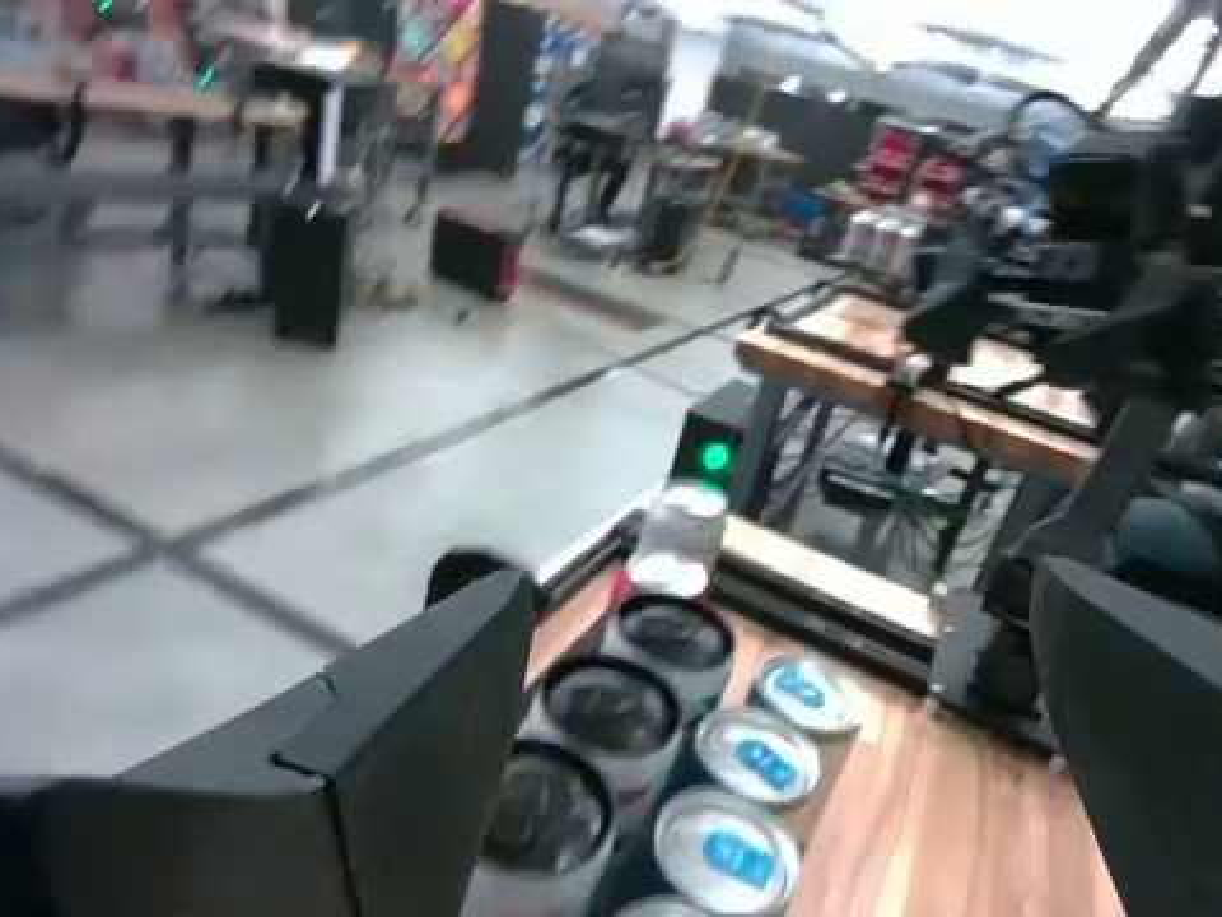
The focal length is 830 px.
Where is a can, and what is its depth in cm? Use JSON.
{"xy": [607, 711], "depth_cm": 30.5}
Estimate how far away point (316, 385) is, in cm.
305.8
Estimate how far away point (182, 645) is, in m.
1.718
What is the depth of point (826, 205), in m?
5.227
